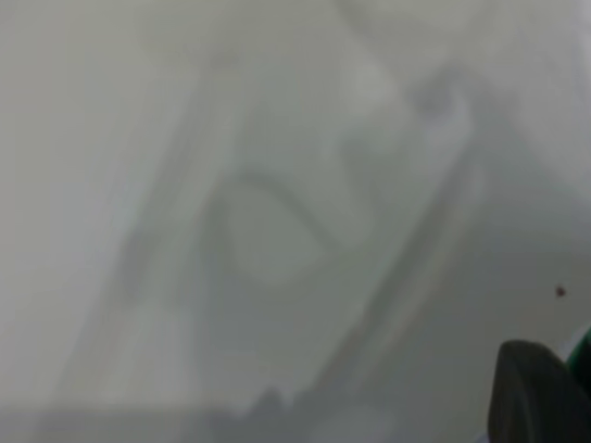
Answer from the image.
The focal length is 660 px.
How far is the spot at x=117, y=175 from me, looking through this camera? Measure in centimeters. 23.4
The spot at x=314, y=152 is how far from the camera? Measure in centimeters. 25.8
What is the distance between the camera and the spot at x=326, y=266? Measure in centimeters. 24.3
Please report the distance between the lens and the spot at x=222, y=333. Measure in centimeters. 22.6
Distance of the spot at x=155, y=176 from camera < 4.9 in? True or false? false
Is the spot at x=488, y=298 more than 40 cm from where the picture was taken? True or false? false
